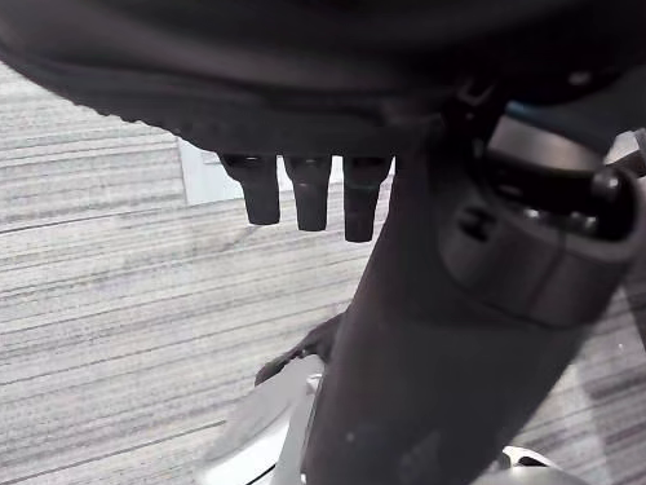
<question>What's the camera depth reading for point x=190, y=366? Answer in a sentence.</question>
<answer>It's about 22.4 inches away.</answer>
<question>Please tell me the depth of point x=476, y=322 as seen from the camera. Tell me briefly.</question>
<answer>Depth: 2.6 inches.</answer>
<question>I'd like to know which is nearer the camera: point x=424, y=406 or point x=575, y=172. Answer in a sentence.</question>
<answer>Point x=575, y=172 is nearer the lens.</answer>
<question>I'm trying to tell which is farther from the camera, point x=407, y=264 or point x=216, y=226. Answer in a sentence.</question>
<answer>The farther one is point x=216, y=226.</answer>
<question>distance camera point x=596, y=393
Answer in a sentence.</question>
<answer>That's 25.8 inches.</answer>
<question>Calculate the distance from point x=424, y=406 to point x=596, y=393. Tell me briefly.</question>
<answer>Somewhere around 30.7 inches.</answer>
